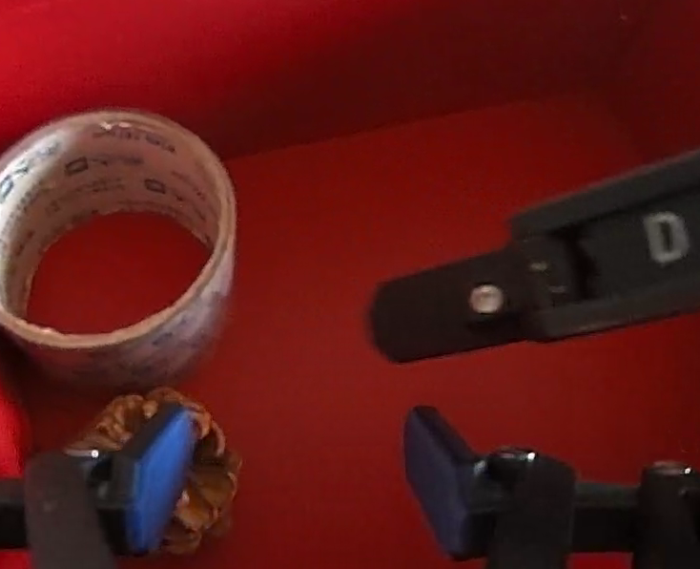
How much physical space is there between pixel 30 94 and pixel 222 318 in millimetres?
99

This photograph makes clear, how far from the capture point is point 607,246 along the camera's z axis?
0.090 meters

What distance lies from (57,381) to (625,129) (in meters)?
0.273

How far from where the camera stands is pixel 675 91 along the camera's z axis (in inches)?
11.16

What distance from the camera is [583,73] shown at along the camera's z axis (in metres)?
0.311

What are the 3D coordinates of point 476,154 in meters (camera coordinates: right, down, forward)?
(0.055, -0.056, 0.303)

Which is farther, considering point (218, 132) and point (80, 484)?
point (218, 132)

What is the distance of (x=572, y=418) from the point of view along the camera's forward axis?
26.4 centimetres

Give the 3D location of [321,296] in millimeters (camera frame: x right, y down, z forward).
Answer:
(-11, 4, 268)

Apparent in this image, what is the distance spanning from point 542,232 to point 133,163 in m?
0.180

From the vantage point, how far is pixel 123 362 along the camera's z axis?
20.1 cm

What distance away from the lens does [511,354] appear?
0.270 meters

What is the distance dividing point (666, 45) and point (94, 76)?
236mm

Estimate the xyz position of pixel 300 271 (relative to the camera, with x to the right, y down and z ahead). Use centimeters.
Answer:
(-1.9, -0.5, 27.1)

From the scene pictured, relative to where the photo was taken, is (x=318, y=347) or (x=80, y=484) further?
(x=318, y=347)

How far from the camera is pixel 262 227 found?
275 mm

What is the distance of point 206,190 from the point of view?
224 mm

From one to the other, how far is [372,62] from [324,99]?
0.024 metres

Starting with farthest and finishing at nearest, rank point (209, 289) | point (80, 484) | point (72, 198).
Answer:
1. point (72, 198)
2. point (209, 289)
3. point (80, 484)

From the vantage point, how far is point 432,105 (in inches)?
11.63

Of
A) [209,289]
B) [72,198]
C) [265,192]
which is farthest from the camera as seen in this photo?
[265,192]

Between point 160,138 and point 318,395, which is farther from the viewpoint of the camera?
point 318,395
